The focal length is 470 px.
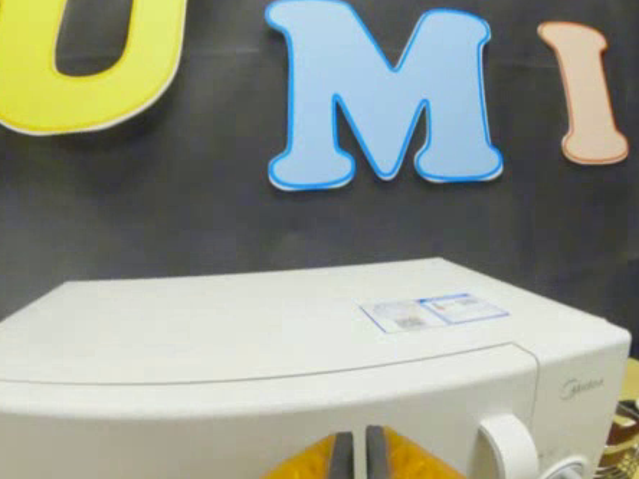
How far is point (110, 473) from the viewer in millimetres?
185

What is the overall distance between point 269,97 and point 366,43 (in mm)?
175

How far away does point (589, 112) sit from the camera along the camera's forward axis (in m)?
0.711

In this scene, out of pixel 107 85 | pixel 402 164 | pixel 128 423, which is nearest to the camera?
pixel 128 423

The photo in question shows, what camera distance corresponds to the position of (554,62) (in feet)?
2.308

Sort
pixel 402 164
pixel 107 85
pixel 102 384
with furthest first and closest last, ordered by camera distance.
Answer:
pixel 402 164 > pixel 107 85 > pixel 102 384

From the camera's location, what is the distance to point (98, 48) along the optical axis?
0.532 meters

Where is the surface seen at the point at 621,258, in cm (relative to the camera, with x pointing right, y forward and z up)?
(54.7, 70.9, -4.3)

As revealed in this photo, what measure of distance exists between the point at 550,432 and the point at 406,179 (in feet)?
1.551

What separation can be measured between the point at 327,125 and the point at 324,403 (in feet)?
1.611

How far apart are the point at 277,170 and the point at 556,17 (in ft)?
2.124

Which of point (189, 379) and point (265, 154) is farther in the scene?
point (265, 154)

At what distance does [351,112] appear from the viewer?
619 mm

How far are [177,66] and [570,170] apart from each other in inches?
25.70

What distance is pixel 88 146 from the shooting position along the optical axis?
53.4 centimetres

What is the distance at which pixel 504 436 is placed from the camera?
0.205 meters

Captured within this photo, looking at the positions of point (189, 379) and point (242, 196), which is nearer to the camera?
point (189, 379)

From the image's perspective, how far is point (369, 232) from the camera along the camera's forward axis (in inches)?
24.83

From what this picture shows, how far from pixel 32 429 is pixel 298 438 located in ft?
0.438

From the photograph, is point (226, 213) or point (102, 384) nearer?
point (102, 384)

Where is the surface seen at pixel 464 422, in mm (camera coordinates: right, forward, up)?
(73, 213, -109)

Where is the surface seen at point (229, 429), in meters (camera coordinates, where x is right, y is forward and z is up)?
(-0.042, 0.191, -0.098)

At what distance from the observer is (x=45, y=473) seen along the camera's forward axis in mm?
180
